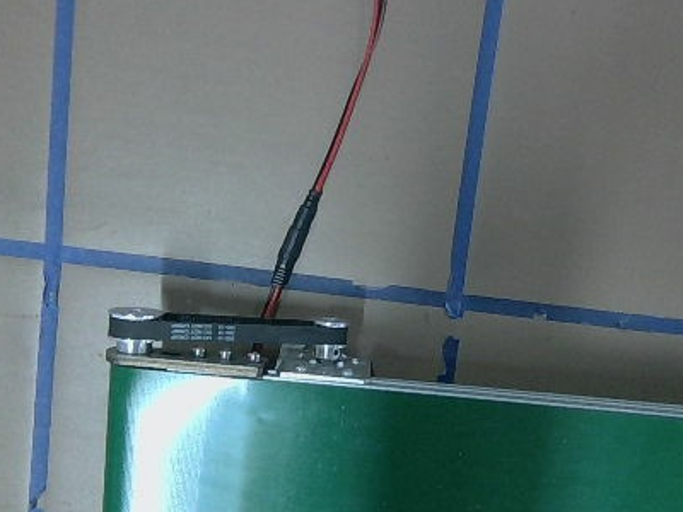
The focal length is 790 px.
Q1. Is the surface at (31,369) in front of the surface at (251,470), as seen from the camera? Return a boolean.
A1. false

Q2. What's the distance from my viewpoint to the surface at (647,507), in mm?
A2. The camera is 406 millimeters from the surface at (647,507).

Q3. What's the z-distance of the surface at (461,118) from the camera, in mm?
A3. Depth: 466 millimeters.

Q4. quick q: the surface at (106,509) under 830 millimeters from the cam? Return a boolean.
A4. true

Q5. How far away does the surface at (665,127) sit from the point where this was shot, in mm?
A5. About 462 millimeters.

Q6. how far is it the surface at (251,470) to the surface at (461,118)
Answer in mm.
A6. Approximately 232 millimeters.

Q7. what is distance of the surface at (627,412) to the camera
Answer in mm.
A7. Close to 402 millimeters.

